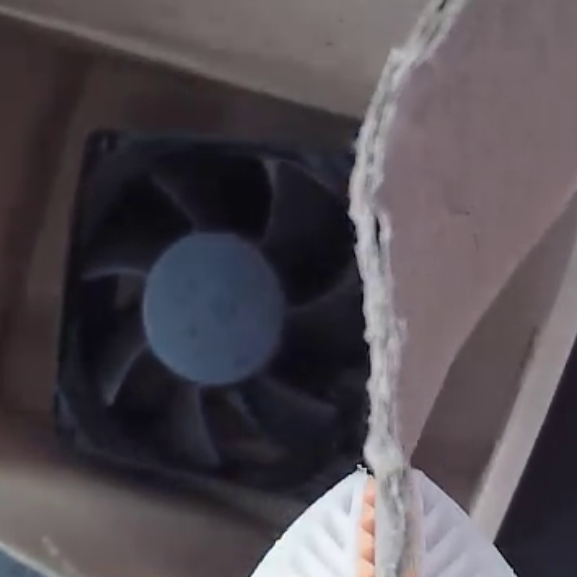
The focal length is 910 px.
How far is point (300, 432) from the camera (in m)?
0.249
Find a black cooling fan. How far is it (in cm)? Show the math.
Location: (215, 325)
Edges: (203, 473), (234, 145)
Size in pixels = sqrt((234 - 203)^2 + (473 - 145)^2) = 329 px
Actual size ≈ 9.2 cm
Distance from the camera = focal length * actual size / size in pixels = 910 * 9.2 / 329 = 25.4 cm
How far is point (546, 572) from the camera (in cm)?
25.6
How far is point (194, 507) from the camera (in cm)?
25.6
